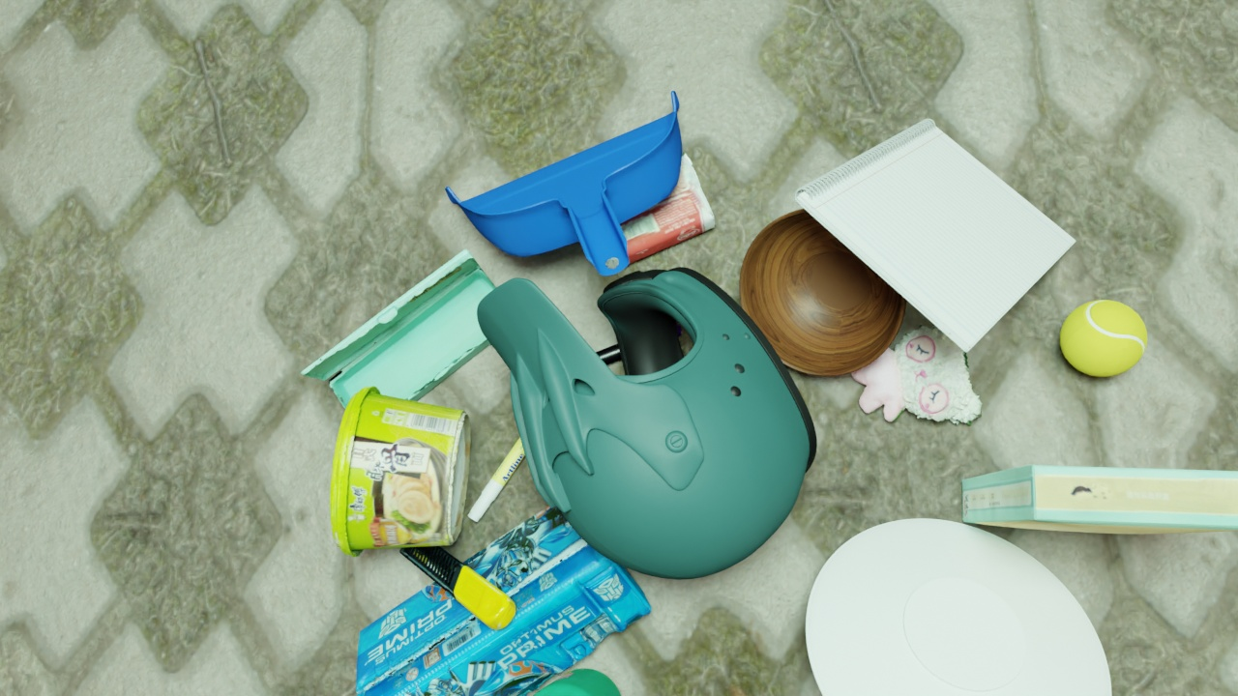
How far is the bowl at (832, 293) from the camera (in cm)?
78.3
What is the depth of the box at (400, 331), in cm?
82.0
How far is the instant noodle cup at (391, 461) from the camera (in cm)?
77.1
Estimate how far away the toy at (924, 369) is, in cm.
78.1
